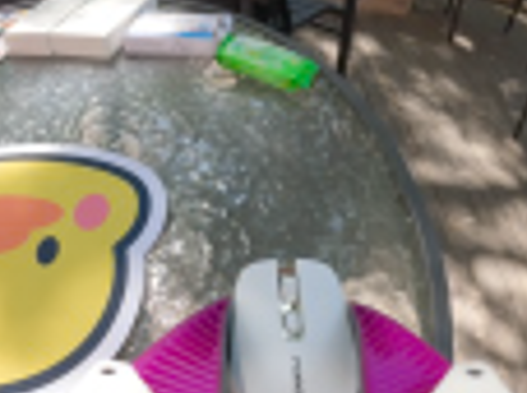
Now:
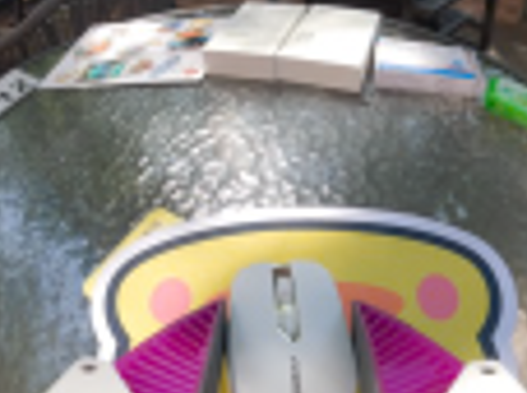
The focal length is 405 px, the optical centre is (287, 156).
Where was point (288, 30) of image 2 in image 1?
[70, 11]
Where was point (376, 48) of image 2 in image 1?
[135, 20]
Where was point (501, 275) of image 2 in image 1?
[159, 197]
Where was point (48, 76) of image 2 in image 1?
out of view
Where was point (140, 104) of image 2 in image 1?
out of view
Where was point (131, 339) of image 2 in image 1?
out of view
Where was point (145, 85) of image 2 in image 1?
out of view
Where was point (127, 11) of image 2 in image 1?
out of view
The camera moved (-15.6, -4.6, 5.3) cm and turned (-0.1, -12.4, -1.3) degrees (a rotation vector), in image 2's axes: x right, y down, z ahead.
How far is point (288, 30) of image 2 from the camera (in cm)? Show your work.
Same point in image 1: (70, 11)
Lens distortion: too large to triangulate
Depth by eye ~ 38.7 cm
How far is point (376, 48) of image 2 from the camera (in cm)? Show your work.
Same point in image 1: (135, 20)
Lens distortion: too large to triangulate
Depth by eye ~ 37.3 cm
